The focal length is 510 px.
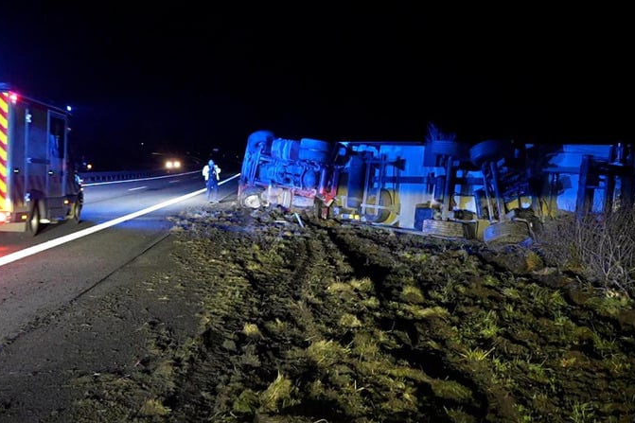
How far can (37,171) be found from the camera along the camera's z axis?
10.1 metres

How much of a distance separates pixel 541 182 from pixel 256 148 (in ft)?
33.5

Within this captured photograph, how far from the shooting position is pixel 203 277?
7.41m

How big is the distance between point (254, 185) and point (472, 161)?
8.75 m

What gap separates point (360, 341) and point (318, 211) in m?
9.70

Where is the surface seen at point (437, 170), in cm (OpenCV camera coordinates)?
(302, -102, 1240)

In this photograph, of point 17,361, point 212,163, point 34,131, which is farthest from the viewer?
point 212,163

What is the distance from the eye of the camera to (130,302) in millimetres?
6175

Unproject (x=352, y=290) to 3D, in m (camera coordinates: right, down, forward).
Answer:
(0.48, 1.03, 6.73)

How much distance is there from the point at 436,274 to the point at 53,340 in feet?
16.9

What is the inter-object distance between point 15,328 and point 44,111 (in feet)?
20.8

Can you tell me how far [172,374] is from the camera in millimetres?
4262

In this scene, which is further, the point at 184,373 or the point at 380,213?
the point at 380,213

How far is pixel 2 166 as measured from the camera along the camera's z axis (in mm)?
9089

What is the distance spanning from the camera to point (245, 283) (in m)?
7.07

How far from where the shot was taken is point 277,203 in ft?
54.2

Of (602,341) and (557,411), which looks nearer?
(557,411)

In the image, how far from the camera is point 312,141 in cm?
1424

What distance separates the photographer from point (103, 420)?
3601mm

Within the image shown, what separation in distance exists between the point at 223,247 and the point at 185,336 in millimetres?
4767

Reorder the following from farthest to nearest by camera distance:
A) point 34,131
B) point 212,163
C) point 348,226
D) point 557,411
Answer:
point 212,163 → point 348,226 → point 34,131 → point 557,411

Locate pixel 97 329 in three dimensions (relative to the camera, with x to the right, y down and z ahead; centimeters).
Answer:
(-214, 115, 527)
